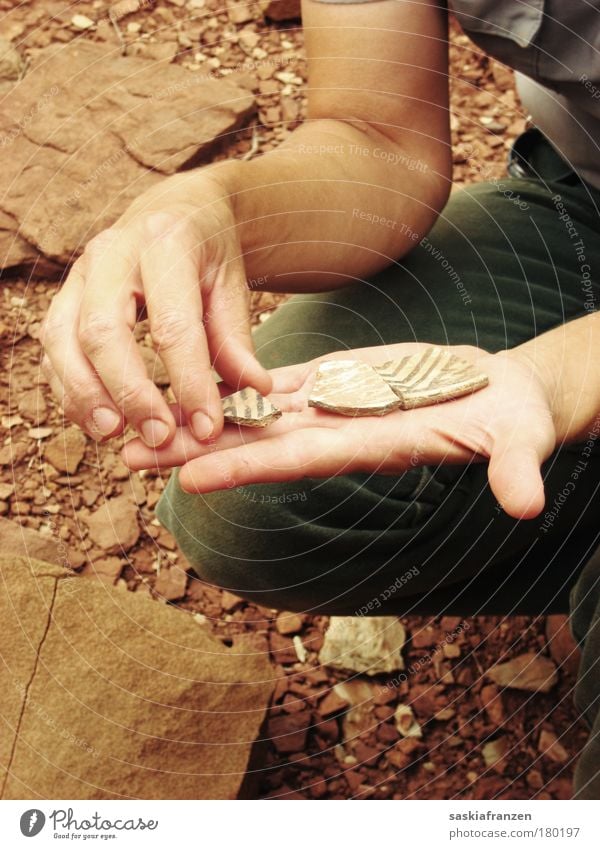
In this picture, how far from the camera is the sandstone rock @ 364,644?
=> 0.745 m
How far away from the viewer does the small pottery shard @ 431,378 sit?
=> 0.590 m
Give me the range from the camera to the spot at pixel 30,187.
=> 0.873 m
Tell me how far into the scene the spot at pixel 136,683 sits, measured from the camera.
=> 0.654 m
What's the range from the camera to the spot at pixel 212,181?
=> 0.616 m
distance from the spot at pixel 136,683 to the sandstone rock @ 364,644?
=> 0.146 m
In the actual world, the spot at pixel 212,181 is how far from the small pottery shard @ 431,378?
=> 0.134 m
